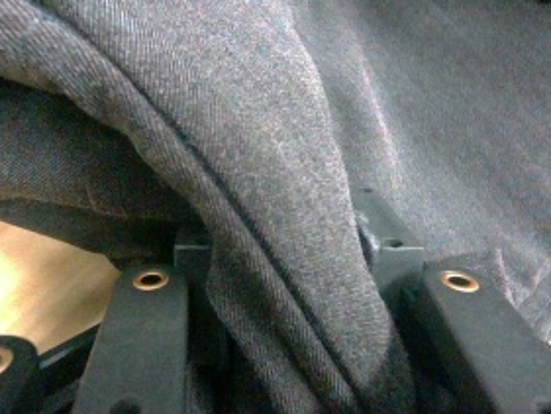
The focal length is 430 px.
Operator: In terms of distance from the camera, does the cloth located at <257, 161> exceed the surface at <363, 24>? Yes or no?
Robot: no
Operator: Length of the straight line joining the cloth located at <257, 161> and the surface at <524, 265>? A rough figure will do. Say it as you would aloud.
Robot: three inches
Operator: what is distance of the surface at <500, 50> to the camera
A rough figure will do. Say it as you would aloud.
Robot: five inches
